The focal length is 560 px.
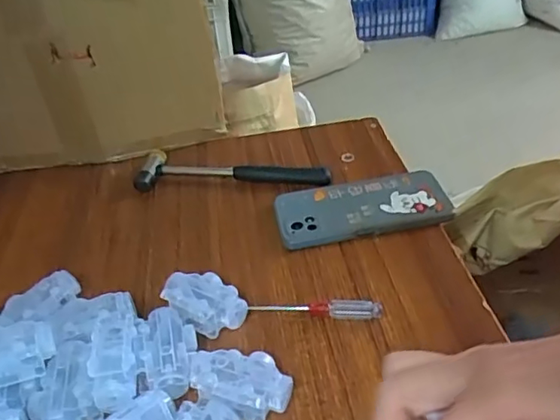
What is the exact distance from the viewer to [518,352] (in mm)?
263

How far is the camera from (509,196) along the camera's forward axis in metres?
0.71

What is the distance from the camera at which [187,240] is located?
531mm

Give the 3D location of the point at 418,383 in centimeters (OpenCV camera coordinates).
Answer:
(6.6, 8.3, 26.6)

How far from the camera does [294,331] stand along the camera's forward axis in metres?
0.43

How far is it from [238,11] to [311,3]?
0.29 meters

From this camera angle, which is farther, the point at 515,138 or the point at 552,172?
the point at 515,138

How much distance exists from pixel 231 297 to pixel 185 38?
1.021ft

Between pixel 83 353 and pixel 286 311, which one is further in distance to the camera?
pixel 286 311

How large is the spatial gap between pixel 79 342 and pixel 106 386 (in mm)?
55

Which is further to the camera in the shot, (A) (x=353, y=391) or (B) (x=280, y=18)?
(B) (x=280, y=18)

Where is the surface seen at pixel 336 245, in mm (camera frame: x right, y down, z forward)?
(52, 32, 508)

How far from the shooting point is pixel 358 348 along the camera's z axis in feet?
1.38

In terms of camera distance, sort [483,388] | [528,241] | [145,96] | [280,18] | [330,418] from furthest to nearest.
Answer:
[280,18] → [528,241] → [145,96] → [330,418] → [483,388]

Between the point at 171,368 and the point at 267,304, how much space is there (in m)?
0.10

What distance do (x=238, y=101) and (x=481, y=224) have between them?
1.150 ft

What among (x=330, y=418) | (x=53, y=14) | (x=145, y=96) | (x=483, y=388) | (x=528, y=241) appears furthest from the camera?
(x=528, y=241)

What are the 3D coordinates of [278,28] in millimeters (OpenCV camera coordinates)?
(-7, -630, 1932)

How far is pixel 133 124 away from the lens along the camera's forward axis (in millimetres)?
626

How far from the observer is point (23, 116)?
61.8cm

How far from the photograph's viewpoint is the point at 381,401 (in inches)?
10.38

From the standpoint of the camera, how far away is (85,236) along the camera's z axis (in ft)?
1.83

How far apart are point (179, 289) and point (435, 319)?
7.92 inches
